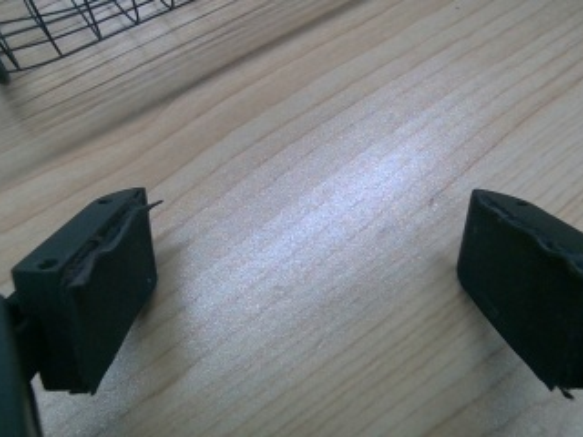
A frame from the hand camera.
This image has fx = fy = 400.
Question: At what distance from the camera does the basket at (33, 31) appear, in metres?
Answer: 0.136

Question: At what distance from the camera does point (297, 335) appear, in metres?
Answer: 0.097

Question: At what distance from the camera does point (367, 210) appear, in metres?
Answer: 0.111

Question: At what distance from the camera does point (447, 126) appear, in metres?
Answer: 0.124

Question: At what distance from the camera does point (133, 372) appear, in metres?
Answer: 0.092

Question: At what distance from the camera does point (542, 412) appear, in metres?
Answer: 0.090

